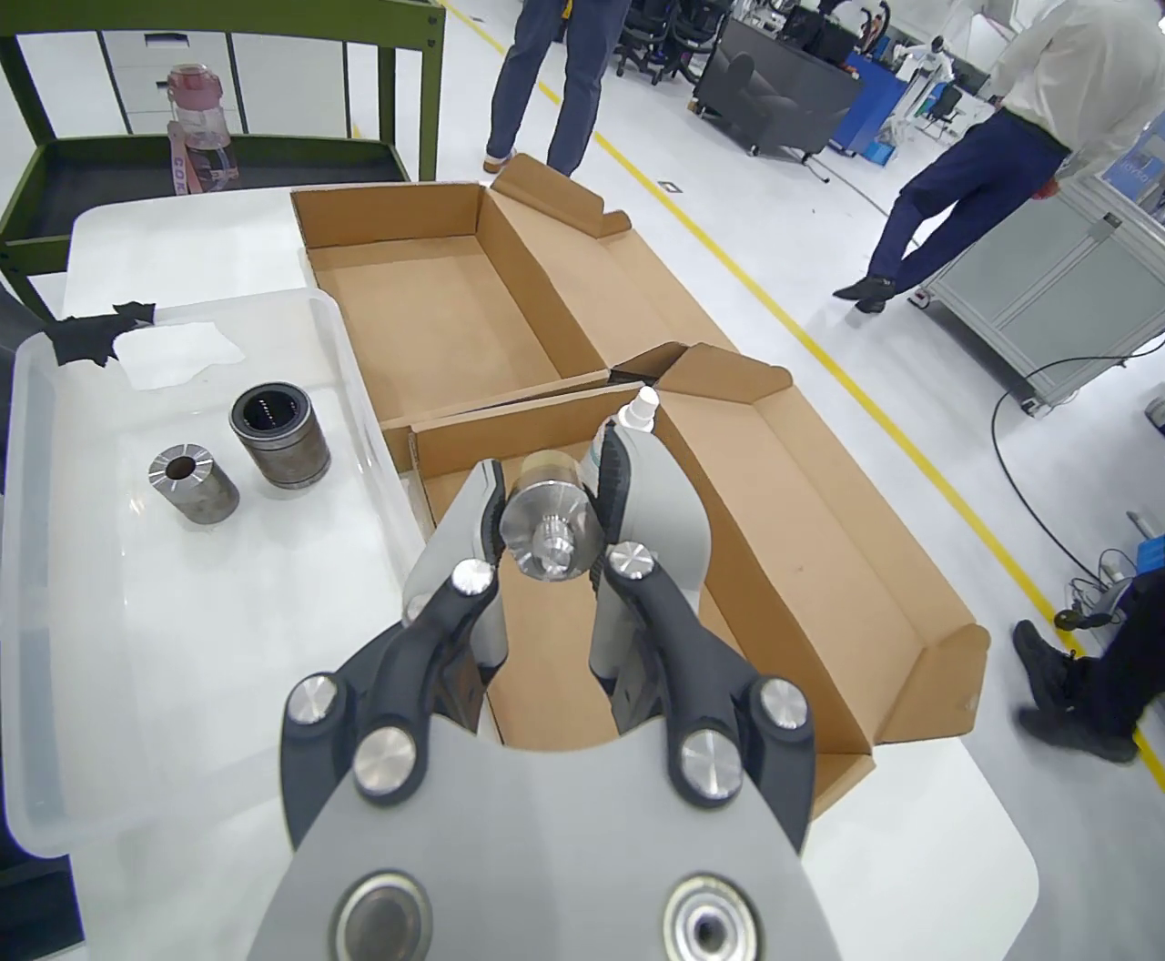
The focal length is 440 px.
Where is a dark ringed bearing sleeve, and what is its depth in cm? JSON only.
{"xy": [279, 438], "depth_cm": 28.8}
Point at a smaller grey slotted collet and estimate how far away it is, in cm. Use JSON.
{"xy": [193, 482], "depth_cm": 27.9}
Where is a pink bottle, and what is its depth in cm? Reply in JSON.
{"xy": [196, 127], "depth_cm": 66.2}
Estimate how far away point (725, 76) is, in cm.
276.0
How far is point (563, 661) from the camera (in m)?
0.317
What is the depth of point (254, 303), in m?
0.309
